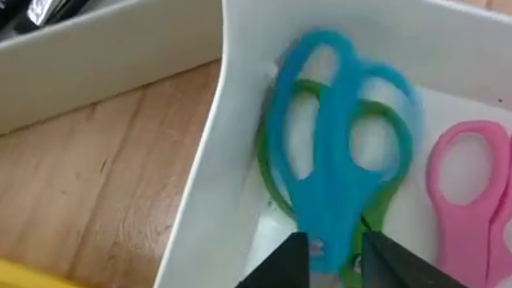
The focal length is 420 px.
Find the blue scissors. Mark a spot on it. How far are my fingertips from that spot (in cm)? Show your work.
Where the fingertips would meet: at (340, 253), depth: about 11.0 cm
Blue scissors: at (329, 195), depth: about 14.7 cm
Ahead = object depth - fingertip depth = 14.7 - 11.0 = 3.7 cm
Right of the fingertips: about 0.0 cm
Down from the fingertips: about -1.4 cm
Total distance = sqrt(ahead^2 + right^2 + down^2) = sqrt(3.7^2 + 0.0^2 + (-1.4)^2) = 4.0 cm
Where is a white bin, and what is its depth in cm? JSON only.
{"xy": [498, 67], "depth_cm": 13.8}
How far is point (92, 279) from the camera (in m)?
0.15
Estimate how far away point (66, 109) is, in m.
0.16
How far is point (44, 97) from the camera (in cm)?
14.4
